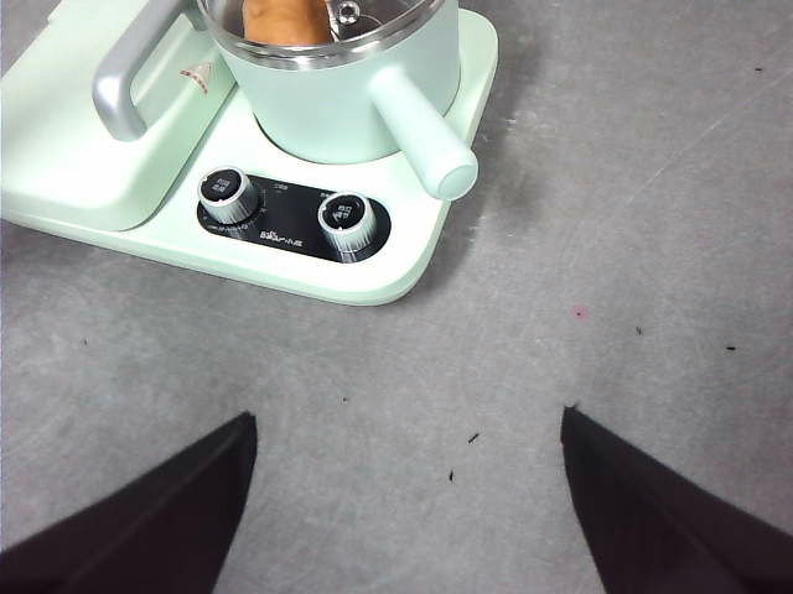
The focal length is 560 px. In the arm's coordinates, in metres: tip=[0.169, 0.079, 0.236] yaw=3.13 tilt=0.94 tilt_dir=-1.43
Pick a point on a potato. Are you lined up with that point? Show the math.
Potato: pixel (285, 19)
Where the gripper would land, going straight down: (484, 554)
Offset right in the image ~ -0.088 m
Offset up in the image ~ 0.274 m
Image right, in the arm's axes = (cos(yaw), sin(yaw)) = (cos(3.13), sin(3.13)) = (-1.000, 0.012)
Image up, in the arm's axes = (-sin(yaw), cos(yaw)) = (-0.012, -1.000)
Move = offset right * image right + offset up * image up = -0.088 * (-1.000, 0.012) + 0.274 * (-0.012, -1.000) = (0.085, -0.275) m
New position = tip + move = (0.169, 0.079) + (0.085, -0.275) = (0.254, -0.196) m
Distance to move = sqrt(0.085**2 + (-0.275)**2) = 0.288 m
Lined up (within 0.02 m)? 0.288 >= 0.02, so no
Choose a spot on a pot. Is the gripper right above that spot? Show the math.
Pot: pixel (341, 93)
Where the gripper would land, going straight down: (484, 554)
Offset right in the image ~ -0.057 m
Offset up in the image ~ 0.226 m
Image right, in the arm's axes = (cos(yaw), sin(yaw)) = (cos(3.13), sin(3.13)) = (-1.000, 0.012)
Image up, in the arm's axes = (-sin(yaw), cos(yaw)) = (-0.012, -1.000)
Move = offset right * image right + offset up * image up = -0.057 * (-1.000, 0.012) + 0.226 * (-0.012, -1.000) = (0.054, -0.227) m
New position = tip + move = (0.169, 0.079) + (0.054, -0.227) = (0.223, -0.148) m
Distance to move = sqrt(0.054**2 + (-0.227)**2) = 0.233 m
Lined up (within 0.02 m)? 0.233 >= 0.02, so no
